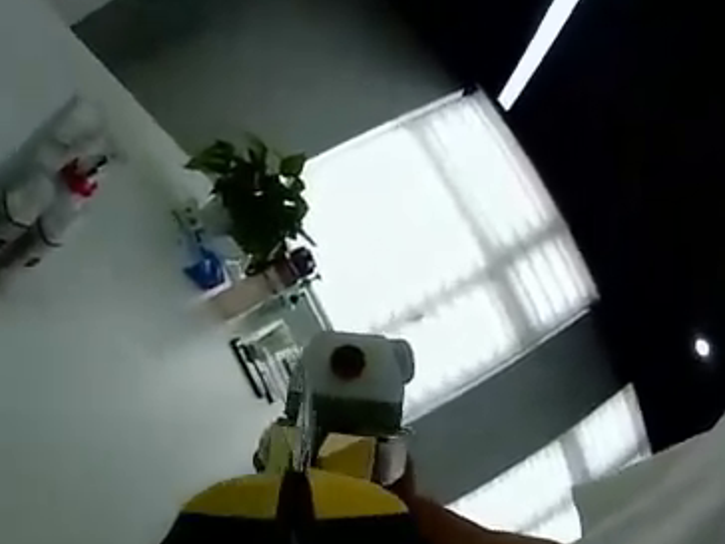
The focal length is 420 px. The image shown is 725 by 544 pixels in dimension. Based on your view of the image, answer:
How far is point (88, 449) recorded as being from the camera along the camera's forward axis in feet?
0.976

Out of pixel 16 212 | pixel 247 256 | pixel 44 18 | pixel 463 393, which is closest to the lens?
pixel 16 212

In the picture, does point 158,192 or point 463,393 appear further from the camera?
point 463,393

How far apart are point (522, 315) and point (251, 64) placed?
2.462 metres

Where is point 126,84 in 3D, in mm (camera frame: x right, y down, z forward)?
(-1653, -1388, 2484)

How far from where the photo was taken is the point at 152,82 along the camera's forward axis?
2503 millimetres

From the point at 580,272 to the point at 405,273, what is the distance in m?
1.275

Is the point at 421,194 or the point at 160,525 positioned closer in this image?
the point at 160,525

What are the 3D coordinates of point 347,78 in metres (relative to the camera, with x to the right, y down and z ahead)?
(-0.063, -1.300, 2.638)

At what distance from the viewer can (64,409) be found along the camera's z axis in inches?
11.56

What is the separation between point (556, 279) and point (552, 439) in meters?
1.067

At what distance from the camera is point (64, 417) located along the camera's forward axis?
0.943ft

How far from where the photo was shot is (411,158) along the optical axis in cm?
266.6

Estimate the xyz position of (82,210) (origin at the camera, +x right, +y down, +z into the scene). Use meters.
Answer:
(-0.229, -0.053, 0.290)

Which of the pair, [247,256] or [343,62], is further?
[343,62]

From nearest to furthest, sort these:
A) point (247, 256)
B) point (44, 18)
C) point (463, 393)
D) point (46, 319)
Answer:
point (46, 319) → point (44, 18) → point (247, 256) → point (463, 393)

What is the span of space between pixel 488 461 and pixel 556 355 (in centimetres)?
81.4

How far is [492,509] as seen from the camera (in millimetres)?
2416

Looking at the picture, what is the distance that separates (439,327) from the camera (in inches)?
100.34

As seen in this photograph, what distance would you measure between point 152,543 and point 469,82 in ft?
10.036

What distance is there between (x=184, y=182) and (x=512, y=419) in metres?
2.353

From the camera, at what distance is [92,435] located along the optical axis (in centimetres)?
31.4

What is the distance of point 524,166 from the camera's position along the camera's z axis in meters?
2.712
